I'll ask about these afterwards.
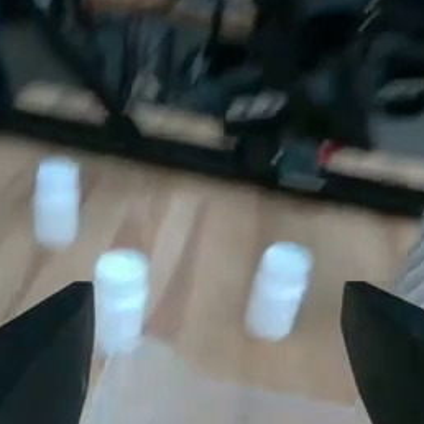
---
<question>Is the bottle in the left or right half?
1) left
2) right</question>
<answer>1</answer>
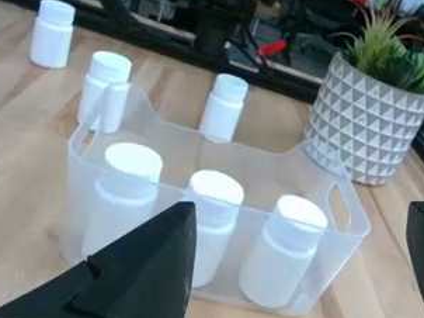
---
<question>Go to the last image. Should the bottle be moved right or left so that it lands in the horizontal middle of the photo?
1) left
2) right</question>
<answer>1</answer>
